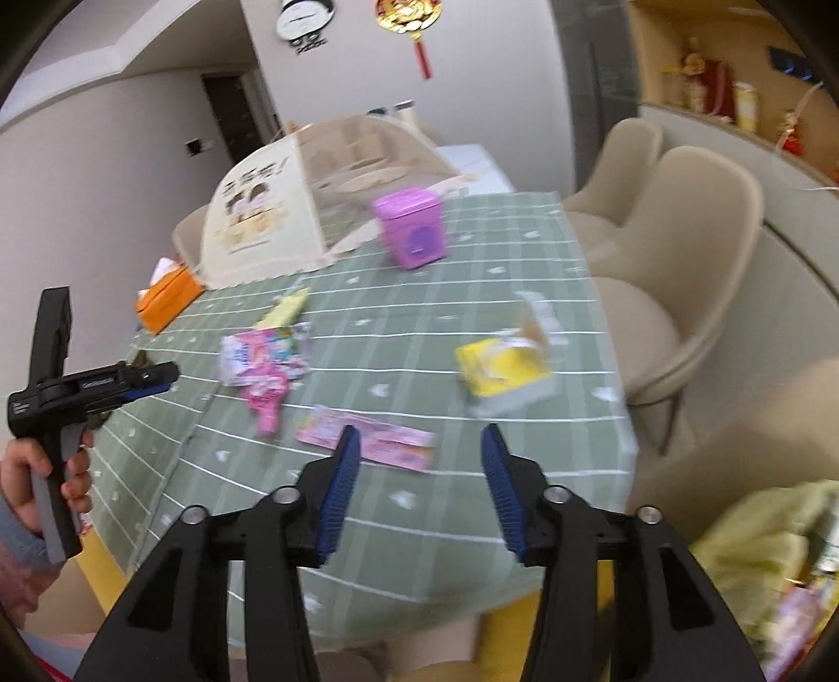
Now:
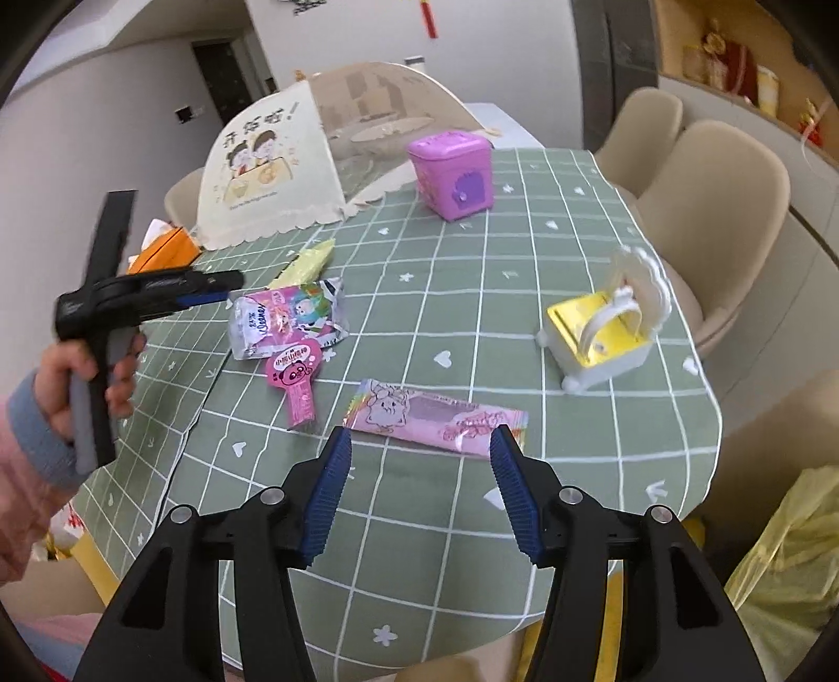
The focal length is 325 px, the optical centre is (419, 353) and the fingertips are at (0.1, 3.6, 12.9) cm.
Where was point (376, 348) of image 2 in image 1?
[330, 380]
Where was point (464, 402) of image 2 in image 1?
[388, 424]
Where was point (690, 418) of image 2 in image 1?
[595, 442]
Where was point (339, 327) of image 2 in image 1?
[304, 363]
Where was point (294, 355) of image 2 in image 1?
[268, 384]
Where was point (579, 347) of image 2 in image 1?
[483, 380]
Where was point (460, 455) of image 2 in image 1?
[376, 464]
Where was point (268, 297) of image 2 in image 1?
[252, 336]
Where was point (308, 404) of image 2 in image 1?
[275, 422]
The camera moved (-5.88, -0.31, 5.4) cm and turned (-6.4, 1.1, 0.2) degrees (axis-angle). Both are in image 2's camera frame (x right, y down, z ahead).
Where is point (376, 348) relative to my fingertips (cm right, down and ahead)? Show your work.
Same point in image 1: (330, 380)
Lens distortion: too large to triangulate
Depth by eye ≈ 25.9 cm
Right of the camera = (x - centre x) · depth / focal length = (376 - 419) · 25.9 / 325 = -3.4 cm
Down from the camera = (y - centre y) · depth / focal length = (348 - 353) · 25.9 / 325 = -0.4 cm
From the fingertips = (right, down, depth) - fingertips = (-3.4, -0.4, 25.9) - (0.1, 3.6, 12.9) = (-3.5, -4.0, 13.0) cm
Would closing now pinch that exact spot? no
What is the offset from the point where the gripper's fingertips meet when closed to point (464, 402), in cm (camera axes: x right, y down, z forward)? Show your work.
Same point in image 1: (388, 424)
Lens distortion: small
Without the rotation = (388, 424) rotated by (6.4, -1.1, -0.2) degrees = (382, 387)
Disparity in x = 382 - 464 = -82 px
Pixels from centre = 382 - 419 = -37 px
Depth = (focal length · move right - pixels from centre · move ahead) / disparity = (325 · (-5.88) - (-37) · 5.4) / (-82) = (-1911 - (-199.8)) / (-82) = -1711.2 / (-82) = 20.9 cm
Right of the camera = (x - centre x) · depth / focal length = (464 - 419) · 20.9 / 325 = 2.9 cm
Down from the camera = (y - centre y) · depth / focal length = (402 - 353) · 20.9 / 325 = 3.2 cm
From the fingertips = (right, down, depth) - fingertips = (2.9, 3.2, 20.9) - (0.1, 3.6, 12.9) = (2.8, -0.4, 8.0) cm
Would closing now pinch that exact spot? no
